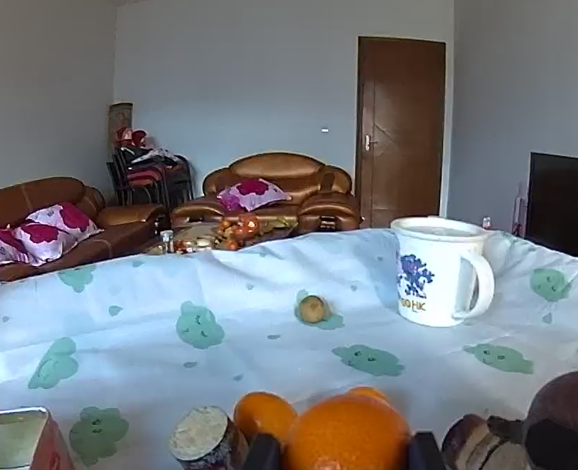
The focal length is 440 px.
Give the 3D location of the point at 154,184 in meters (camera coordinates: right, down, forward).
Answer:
(-1.270, -0.516, 3.993)

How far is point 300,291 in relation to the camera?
45.9 centimetres

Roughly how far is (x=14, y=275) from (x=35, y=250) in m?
0.477

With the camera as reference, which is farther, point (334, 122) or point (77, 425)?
point (334, 122)

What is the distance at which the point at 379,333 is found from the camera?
395 millimetres

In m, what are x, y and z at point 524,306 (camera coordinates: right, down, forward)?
(0.253, 0.068, 0.415)

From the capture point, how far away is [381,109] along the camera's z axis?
4262 mm

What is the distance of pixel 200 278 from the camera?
445mm

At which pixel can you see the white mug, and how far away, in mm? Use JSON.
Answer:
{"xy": [439, 279], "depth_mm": 395}

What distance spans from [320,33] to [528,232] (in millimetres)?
3179

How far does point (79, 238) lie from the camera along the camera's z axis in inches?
109.23

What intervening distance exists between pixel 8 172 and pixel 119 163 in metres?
1.313

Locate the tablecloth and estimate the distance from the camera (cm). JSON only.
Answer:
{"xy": [229, 361], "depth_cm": 35.1}

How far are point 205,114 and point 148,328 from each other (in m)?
4.298

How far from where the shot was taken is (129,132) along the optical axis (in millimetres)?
4210

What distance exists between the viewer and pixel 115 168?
13.453ft

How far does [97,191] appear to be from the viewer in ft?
12.364

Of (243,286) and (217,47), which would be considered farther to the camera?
(217,47)

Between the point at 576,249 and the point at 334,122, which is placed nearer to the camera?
the point at 576,249
